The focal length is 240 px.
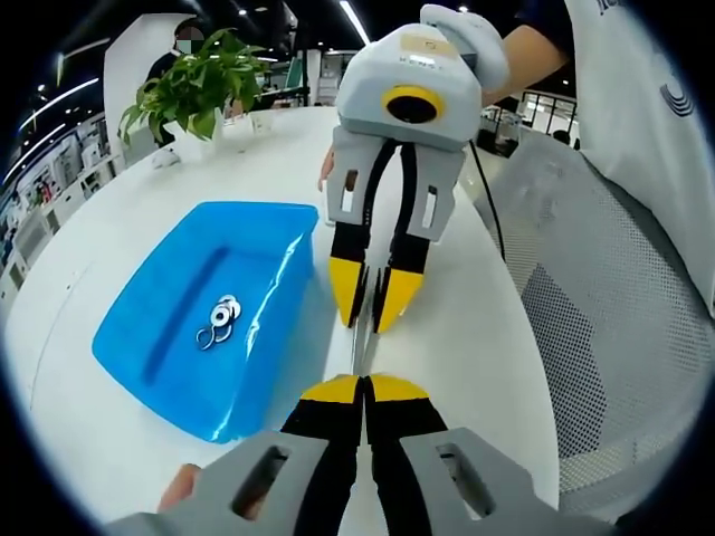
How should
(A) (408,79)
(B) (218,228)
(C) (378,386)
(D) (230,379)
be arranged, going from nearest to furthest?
(A) (408,79) < (C) (378,386) < (D) (230,379) < (B) (218,228)

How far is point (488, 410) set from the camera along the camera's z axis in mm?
119

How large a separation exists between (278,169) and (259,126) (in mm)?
347

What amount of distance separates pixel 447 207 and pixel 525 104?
18.627 feet

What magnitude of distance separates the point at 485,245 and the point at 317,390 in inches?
9.62

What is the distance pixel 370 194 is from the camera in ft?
0.466

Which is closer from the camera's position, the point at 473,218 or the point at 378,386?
the point at 378,386

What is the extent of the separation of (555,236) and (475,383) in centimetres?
21.1

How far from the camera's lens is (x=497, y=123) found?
12.018ft

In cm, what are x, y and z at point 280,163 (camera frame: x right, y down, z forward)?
(-15.2, -20.0, 39.6)

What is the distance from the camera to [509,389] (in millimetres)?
129

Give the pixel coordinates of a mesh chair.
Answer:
(603, 335)

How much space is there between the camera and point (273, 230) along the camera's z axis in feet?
0.616

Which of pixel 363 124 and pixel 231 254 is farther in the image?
pixel 231 254

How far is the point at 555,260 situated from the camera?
0.684 ft

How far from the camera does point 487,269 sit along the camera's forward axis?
0.219m

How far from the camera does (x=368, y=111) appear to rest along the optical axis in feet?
0.317

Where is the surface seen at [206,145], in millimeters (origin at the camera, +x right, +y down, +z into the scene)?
(-394, -315, 442)
